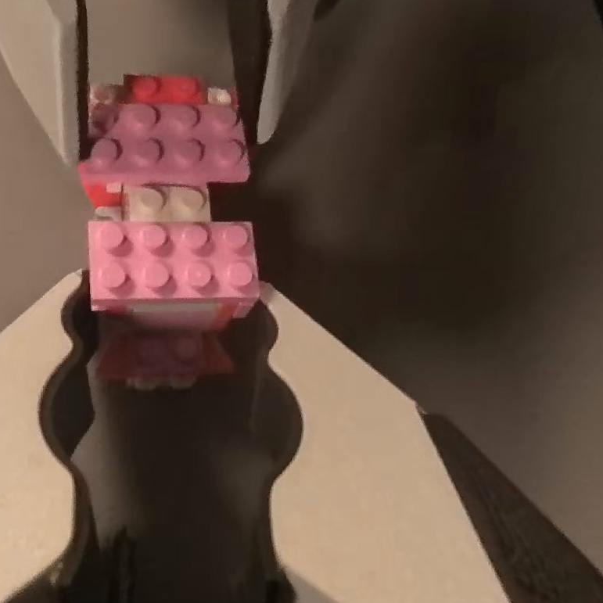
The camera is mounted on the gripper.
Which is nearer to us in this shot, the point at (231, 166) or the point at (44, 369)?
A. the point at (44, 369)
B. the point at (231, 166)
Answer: A
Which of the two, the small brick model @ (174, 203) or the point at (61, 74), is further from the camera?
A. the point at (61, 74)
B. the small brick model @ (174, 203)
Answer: B
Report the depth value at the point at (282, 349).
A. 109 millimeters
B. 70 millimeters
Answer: A
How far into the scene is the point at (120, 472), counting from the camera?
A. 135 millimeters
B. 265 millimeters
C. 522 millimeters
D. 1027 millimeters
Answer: A
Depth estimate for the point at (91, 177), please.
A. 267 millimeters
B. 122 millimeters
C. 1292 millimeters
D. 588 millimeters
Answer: B
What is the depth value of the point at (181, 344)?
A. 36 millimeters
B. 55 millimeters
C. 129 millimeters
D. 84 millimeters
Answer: C
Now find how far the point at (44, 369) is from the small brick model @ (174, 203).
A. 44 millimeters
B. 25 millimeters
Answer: A
